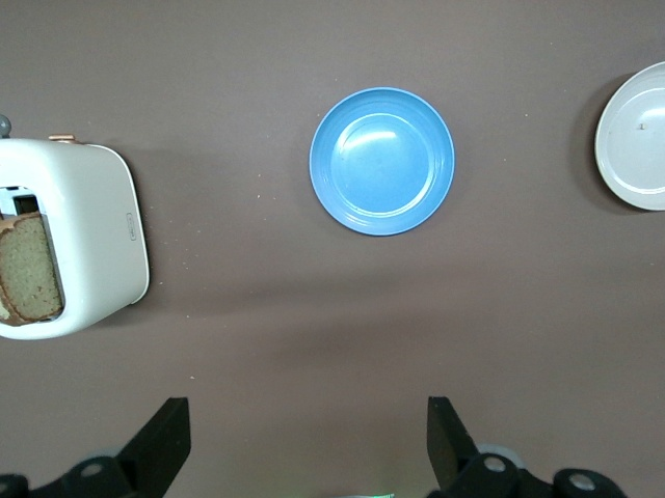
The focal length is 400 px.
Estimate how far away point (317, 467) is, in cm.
65.8
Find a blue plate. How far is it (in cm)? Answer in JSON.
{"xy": [381, 153], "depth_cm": 56.1}
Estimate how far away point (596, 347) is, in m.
0.620
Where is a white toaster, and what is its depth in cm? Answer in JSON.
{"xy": [79, 184], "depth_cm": 44.7}
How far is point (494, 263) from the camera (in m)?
0.596
